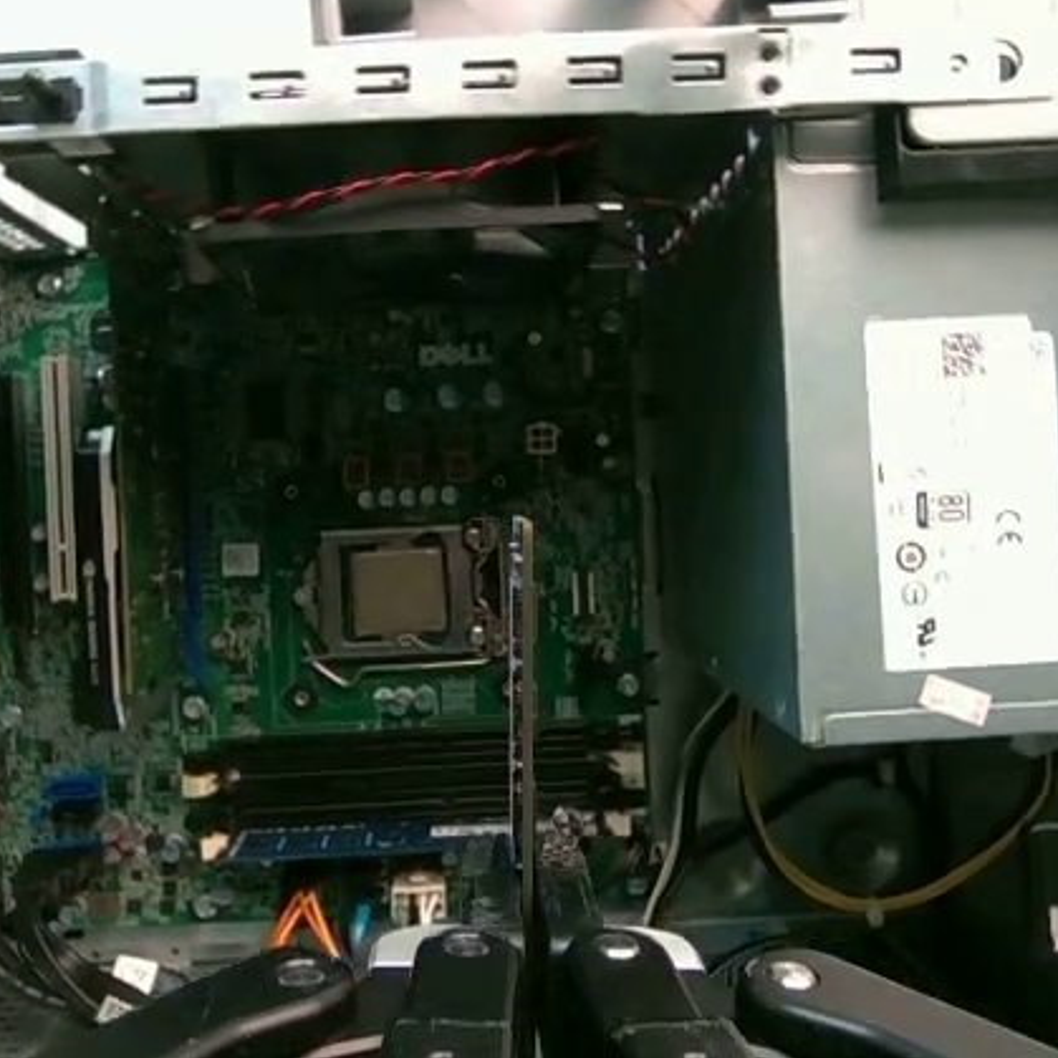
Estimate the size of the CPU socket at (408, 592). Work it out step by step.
True size ≈ 6.5 cm
Edges: (311, 597), (492, 588)
Size in the image = √((492 − 311)² + (597 − 588)²) = 181 px
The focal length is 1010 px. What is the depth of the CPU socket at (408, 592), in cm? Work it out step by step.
Depth = focal length × true size / size in the image = 1010 × 6.5 / 181 = 36.3 cm
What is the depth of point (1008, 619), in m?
0.221
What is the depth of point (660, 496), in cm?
36.5
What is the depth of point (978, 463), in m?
0.222
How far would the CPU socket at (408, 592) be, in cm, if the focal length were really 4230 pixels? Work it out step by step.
Depth = focal length × true size / size in the image = 4230 × 6.5 / 181 = 151.9 cm
